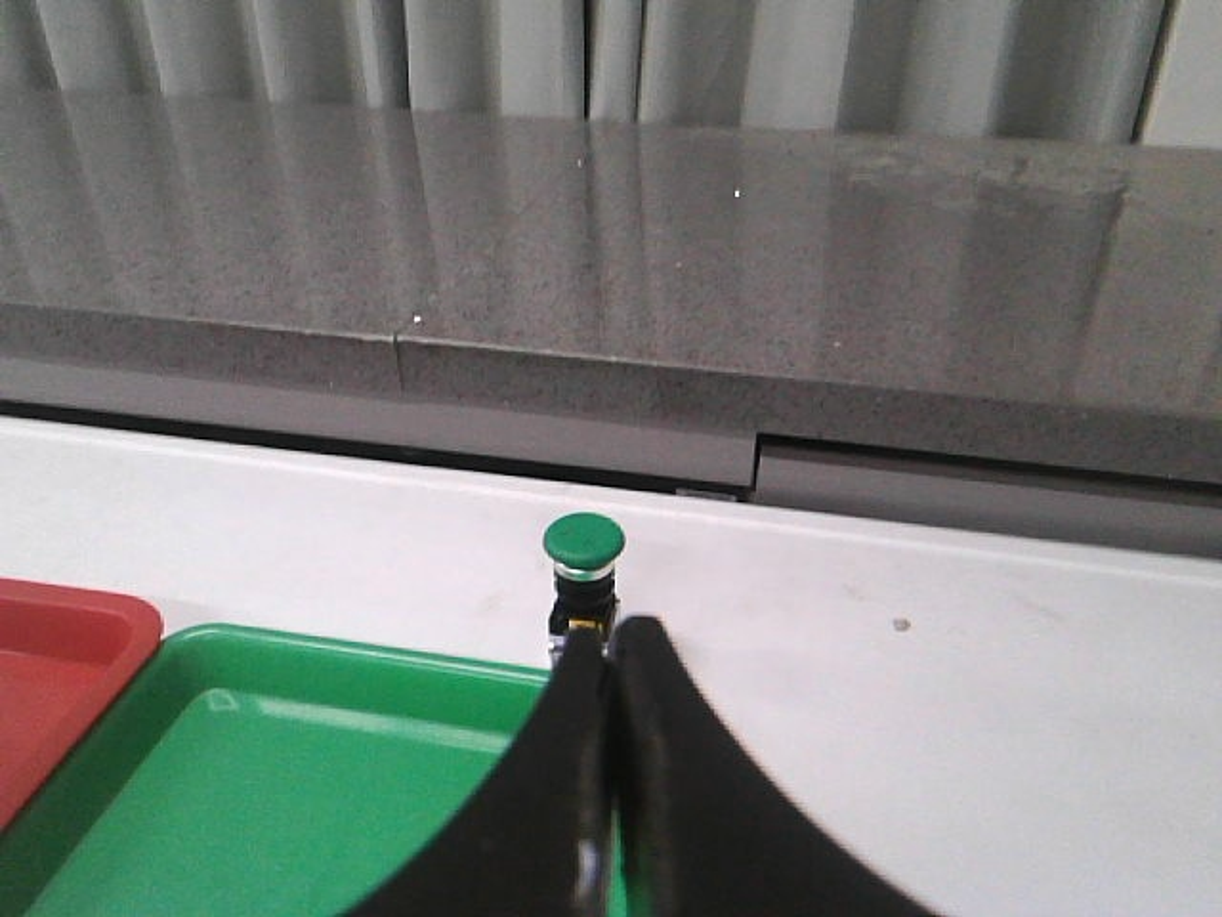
1. To tow the green tray at pixel <264, 774> toward the nearer side edge of the picture, do you pull it left?
Yes
2. Suppose the robot wants the green tray at pixel <264, 774> to leave its view as fast as possible. Should it rotate the camera left or right?
Right
